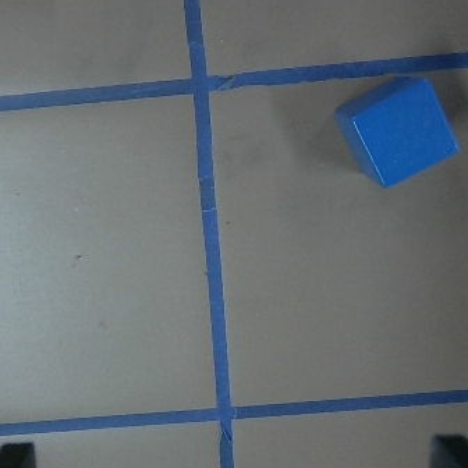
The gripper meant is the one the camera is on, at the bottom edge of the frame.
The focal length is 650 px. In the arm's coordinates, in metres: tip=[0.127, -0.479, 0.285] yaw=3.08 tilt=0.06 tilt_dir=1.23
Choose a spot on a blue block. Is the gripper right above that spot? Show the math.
Blue block: pixel (396, 130)
Going straight down, the gripper lands at: (206, 233)
Offset right in the picture ≈ 0.110 m
Offset up in the picture ≈ 0.069 m
Picture right, in the arm's axes = (cos(yaw), sin(yaw)) = (cos(3.08), sin(3.08)) = (-0.998, 0.062)
Picture up, in the arm's axes = (-sin(yaw), cos(yaw)) = (-0.062, -0.998)
Move = offset right × picture right + offset up × picture up = 0.110 × (-0.998, 0.062) + 0.069 × (-0.062, -0.998) = (-0.114, -0.062) m
Target = tip + move = (0.127, -0.479) + (-0.114, -0.062) = (0.013, -0.541) m
Distance to move = √((-0.114)² + (-0.062)²) = 0.130 m
Lined up (within 0.02 m)? 0.130 ≥ 0.02, so no
